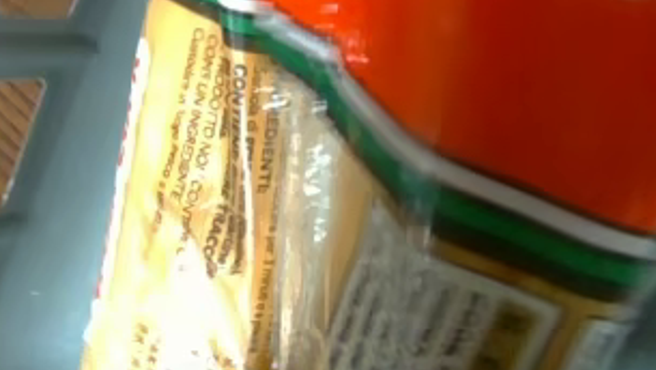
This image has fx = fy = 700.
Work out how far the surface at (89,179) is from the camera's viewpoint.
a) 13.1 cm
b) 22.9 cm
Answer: a)
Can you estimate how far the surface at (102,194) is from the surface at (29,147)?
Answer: 1.5 cm
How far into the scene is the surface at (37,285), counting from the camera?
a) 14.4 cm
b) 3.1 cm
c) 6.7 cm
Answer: a)
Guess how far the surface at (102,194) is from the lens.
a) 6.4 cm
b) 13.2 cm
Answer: b)
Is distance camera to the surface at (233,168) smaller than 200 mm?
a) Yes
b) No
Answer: a)
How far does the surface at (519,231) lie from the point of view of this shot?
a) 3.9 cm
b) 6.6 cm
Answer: b)
